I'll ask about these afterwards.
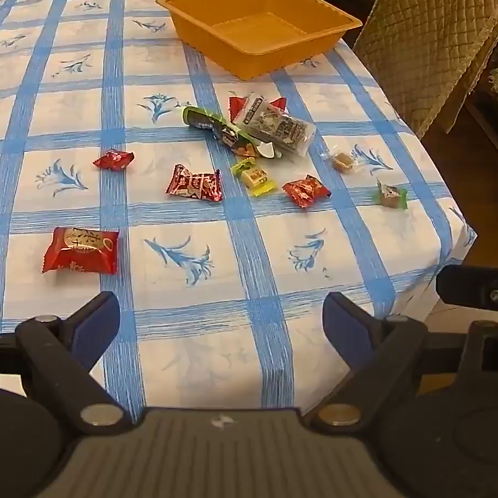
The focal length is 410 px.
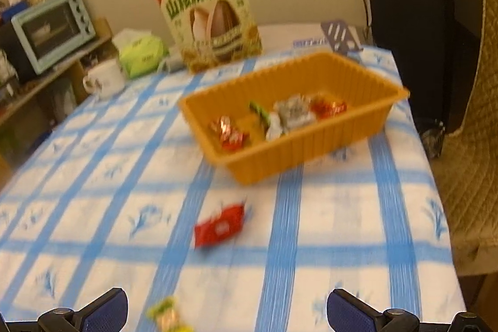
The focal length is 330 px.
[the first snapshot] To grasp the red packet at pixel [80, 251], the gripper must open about 3.7 cm.
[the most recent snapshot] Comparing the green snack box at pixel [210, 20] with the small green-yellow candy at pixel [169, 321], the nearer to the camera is the small green-yellow candy.
